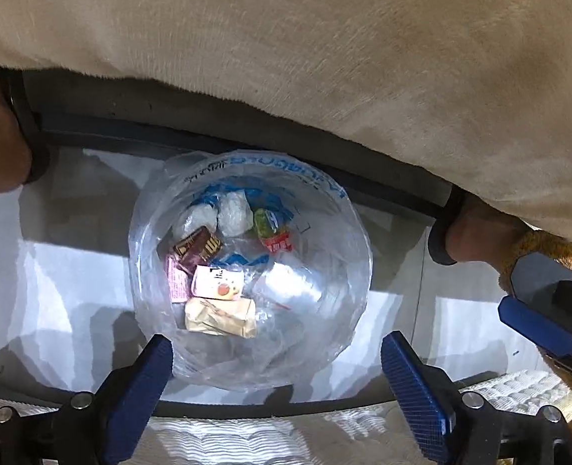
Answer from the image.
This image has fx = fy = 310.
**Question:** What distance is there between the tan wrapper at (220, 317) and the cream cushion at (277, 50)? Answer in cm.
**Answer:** 34

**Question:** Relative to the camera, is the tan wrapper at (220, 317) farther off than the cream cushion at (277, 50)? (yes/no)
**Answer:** yes

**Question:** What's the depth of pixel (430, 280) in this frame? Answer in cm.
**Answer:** 57

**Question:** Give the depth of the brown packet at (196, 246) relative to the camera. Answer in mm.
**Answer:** 363

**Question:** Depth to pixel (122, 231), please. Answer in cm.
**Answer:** 38

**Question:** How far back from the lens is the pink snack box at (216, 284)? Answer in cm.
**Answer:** 39

